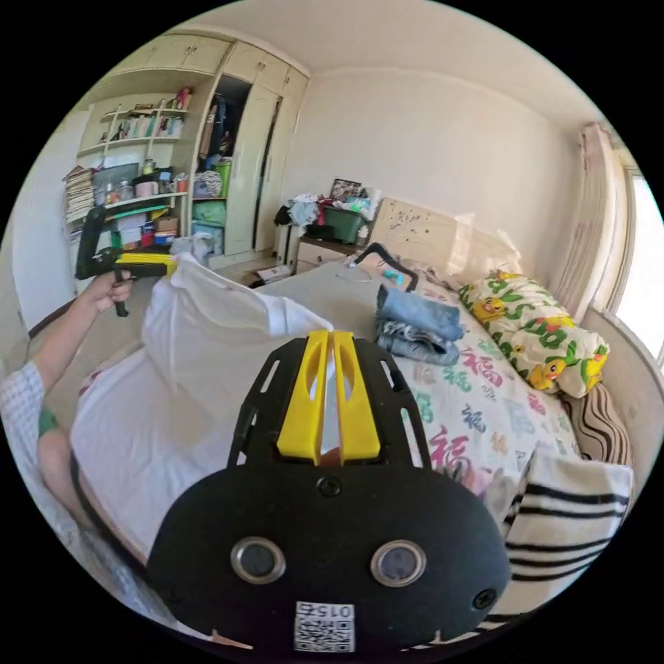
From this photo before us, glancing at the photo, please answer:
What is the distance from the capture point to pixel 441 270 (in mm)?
1976

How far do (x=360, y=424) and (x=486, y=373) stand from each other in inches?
38.59

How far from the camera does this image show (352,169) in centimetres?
211.8

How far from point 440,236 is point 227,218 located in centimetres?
277.9

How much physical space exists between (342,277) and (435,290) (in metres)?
0.936

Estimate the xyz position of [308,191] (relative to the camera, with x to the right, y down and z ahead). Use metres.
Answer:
(-0.312, -2.182, 2.499)

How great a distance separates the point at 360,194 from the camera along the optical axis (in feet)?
7.143

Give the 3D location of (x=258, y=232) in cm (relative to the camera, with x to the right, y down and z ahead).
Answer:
(-111.2, -162.3, 274.3)

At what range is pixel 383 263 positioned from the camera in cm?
177.7

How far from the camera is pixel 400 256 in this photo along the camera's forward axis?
2169 millimetres

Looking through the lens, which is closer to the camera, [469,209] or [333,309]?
[333,309]

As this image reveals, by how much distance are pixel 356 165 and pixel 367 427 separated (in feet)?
10.168

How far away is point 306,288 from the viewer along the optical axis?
1.026 metres

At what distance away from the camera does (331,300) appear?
967 mm

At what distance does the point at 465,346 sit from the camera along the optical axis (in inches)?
34.76

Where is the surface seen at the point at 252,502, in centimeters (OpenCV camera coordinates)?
(-2.1, 4.5, 3.9)

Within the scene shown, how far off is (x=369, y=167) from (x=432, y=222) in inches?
43.92

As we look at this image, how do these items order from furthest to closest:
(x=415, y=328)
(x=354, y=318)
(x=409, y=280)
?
(x=409, y=280) > (x=354, y=318) > (x=415, y=328)

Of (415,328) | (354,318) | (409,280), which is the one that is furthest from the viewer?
(409,280)

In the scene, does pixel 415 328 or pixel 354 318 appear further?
pixel 354 318

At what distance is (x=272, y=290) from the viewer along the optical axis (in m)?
0.928

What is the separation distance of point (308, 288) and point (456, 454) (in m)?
0.960
